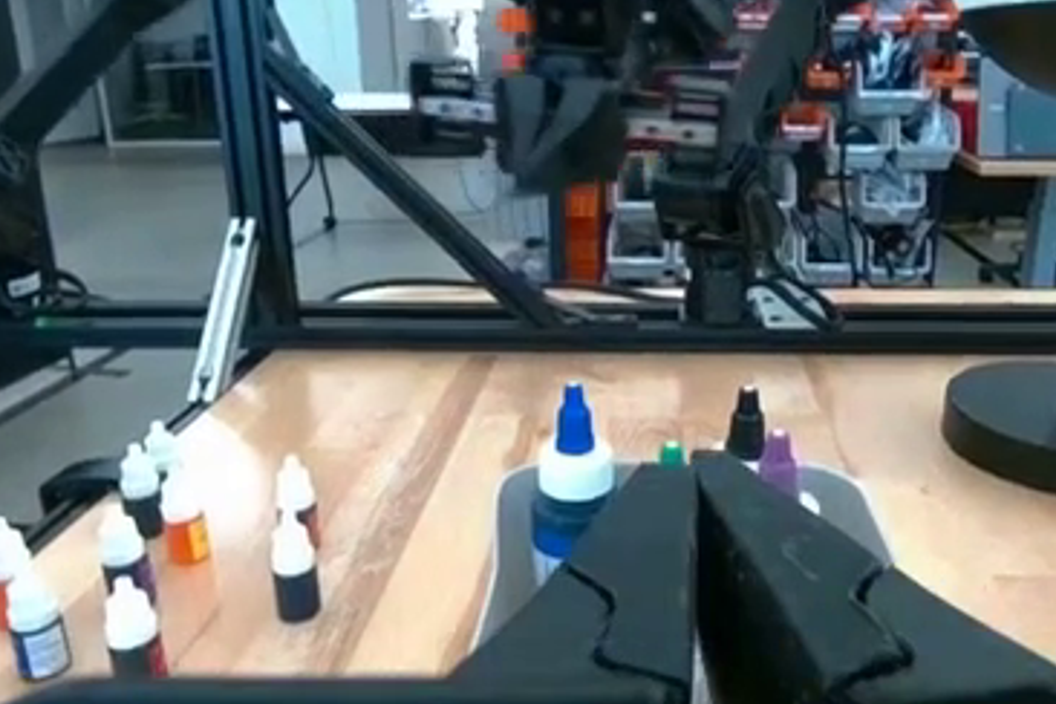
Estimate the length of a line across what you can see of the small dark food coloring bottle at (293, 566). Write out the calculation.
True size ≈ 4.6 cm
Endpoints: (289, 517), (299, 620)
Size in pixels = √((299 - 289)² + (620 - 517)²) = 103 px
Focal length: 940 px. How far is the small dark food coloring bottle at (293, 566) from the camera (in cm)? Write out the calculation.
Distance from the camera = focal length · true size / size in pixels = 940 · 4.6 / 103 = 42.0 cm
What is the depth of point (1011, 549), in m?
0.451
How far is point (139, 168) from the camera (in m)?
5.258
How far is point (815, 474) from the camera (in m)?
0.353
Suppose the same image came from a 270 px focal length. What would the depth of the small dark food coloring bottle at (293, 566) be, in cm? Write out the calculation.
Distance from the camera = focal length · true size / size in pixels = 270 · 4.6 / 103 = 12.1 cm
